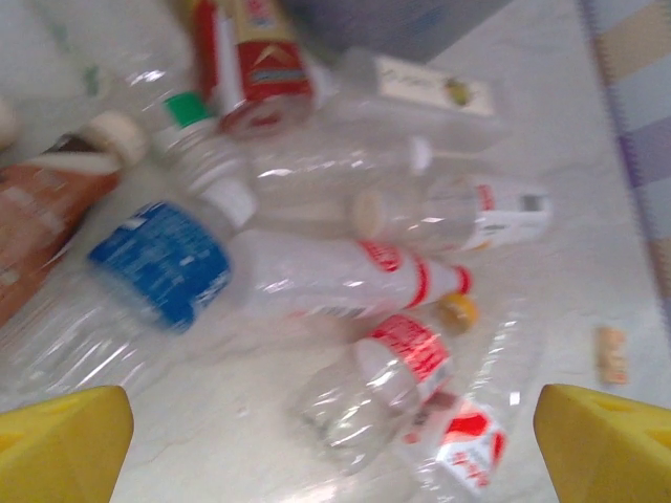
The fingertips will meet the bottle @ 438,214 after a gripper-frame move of 0.08 m to the right, 0.04 m down and 0.23 m forward.
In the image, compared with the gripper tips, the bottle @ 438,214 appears higher.
